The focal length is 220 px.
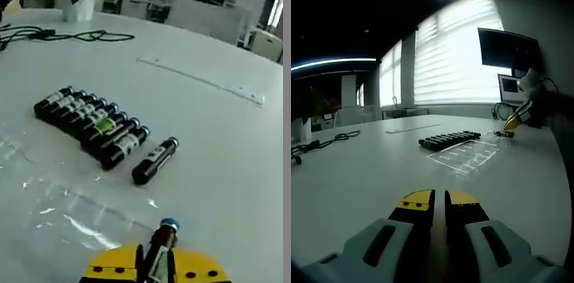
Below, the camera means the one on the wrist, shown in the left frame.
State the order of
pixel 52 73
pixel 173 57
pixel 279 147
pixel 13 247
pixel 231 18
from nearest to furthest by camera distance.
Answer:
pixel 13 247 → pixel 279 147 → pixel 52 73 → pixel 173 57 → pixel 231 18

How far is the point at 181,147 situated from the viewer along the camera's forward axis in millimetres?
258

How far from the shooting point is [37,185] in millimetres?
187

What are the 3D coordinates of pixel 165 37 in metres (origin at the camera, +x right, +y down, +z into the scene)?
(0.079, -0.370, 0.702)

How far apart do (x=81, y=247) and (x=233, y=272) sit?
0.12m

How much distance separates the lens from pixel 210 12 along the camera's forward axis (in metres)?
1.12

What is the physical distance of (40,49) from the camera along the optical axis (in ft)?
1.58

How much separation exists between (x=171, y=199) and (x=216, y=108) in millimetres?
211

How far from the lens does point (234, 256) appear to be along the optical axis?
0.503 ft

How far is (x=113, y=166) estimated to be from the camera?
216 millimetres

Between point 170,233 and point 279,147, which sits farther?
point 279,147

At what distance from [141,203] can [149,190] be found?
18 mm

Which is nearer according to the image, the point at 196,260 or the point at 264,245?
the point at 196,260

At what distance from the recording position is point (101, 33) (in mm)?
640

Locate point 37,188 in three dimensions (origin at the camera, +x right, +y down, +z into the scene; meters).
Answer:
(-0.099, 0.044, 0.184)

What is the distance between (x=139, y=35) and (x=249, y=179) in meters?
0.62

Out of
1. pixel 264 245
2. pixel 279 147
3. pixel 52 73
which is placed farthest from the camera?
pixel 52 73

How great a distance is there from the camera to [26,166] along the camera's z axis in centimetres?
20.2

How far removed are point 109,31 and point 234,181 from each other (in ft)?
2.23

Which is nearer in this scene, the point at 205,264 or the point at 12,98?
the point at 205,264

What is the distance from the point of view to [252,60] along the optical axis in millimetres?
707

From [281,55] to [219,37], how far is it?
5.671ft

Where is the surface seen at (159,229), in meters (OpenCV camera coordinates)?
(0.013, 0.066, 0.152)
